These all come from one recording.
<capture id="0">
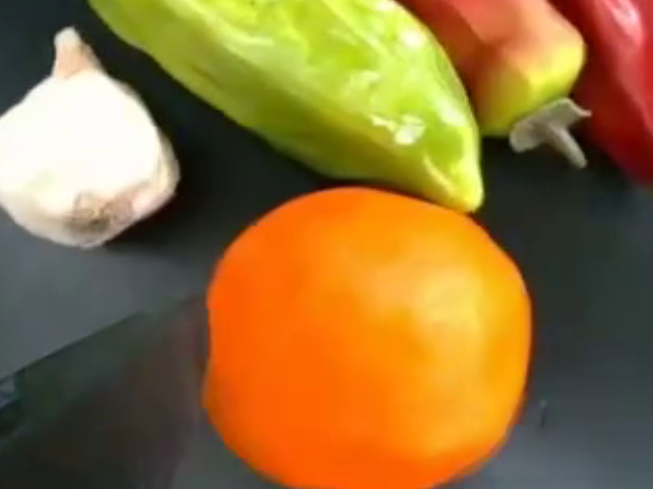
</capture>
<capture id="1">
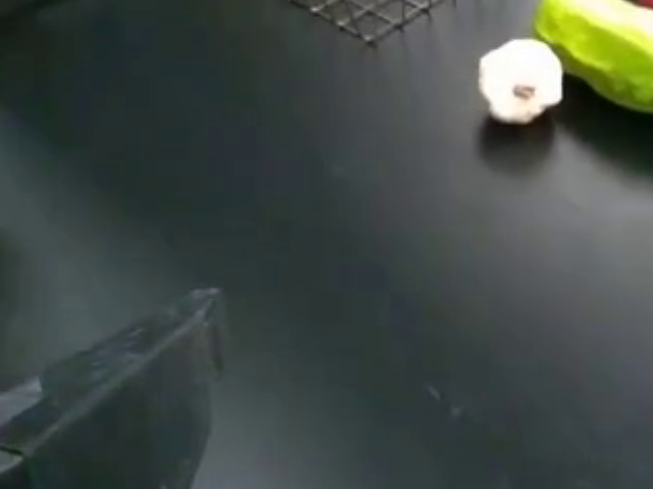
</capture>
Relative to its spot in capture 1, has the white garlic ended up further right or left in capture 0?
left
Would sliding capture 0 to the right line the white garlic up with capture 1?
yes
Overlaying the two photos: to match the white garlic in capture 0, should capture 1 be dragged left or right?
left
